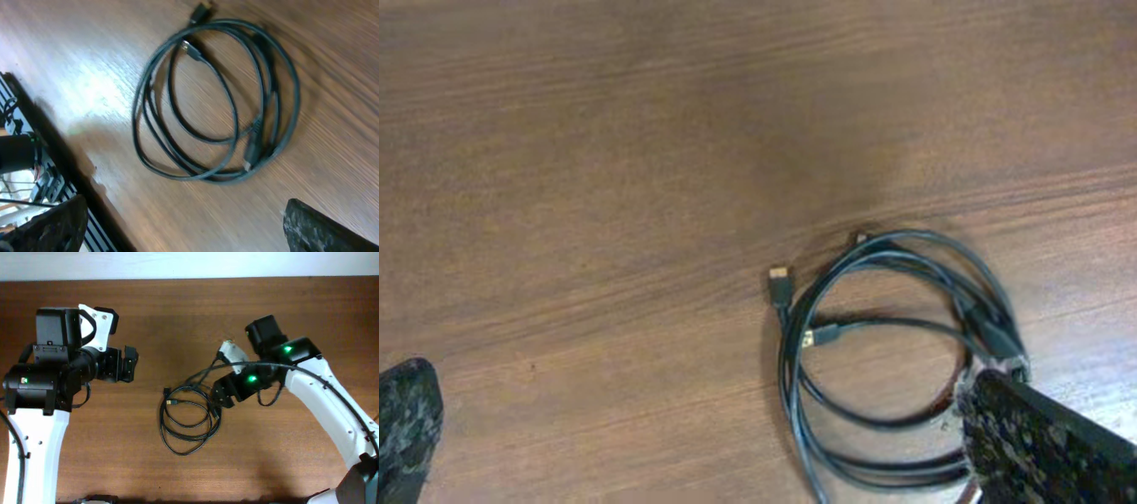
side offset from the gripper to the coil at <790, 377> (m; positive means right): +0.05
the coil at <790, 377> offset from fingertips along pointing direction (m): 0.21
